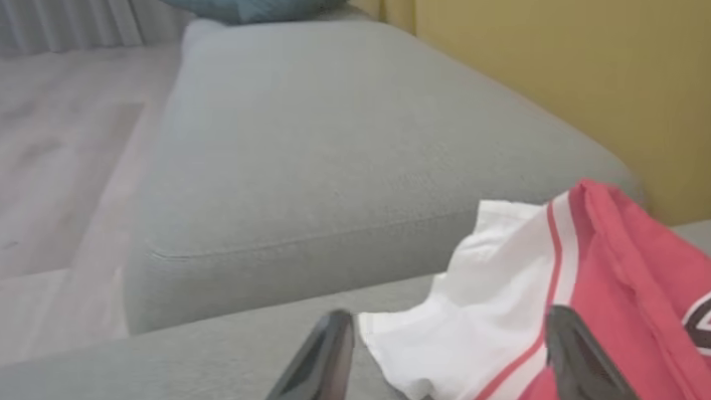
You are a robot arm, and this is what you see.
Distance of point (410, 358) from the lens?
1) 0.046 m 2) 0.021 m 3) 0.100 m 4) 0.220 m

4

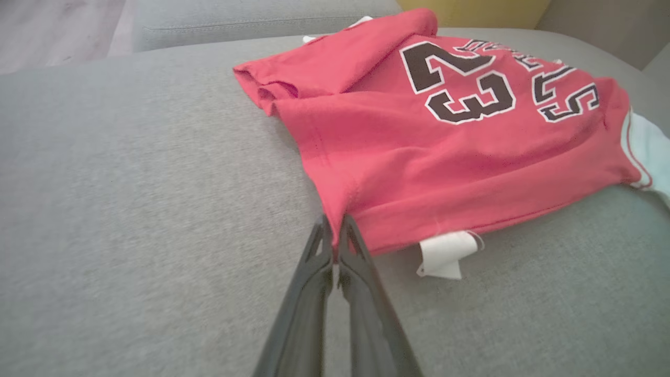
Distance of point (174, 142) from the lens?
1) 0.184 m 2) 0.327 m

1

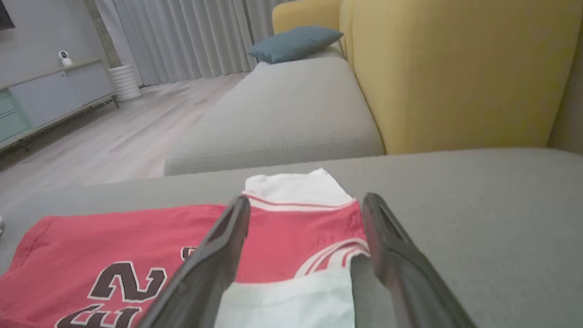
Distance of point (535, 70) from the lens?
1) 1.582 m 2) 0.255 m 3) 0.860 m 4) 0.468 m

4

